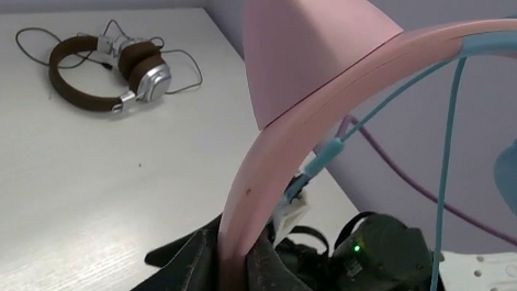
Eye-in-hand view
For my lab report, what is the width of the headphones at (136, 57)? Probably around 0.194 m.
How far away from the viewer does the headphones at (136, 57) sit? The depth is 0.728 m.
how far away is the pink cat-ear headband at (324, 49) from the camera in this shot Somewhere near 0.114 m.
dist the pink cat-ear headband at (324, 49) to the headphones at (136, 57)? They're about 0.677 m apart.
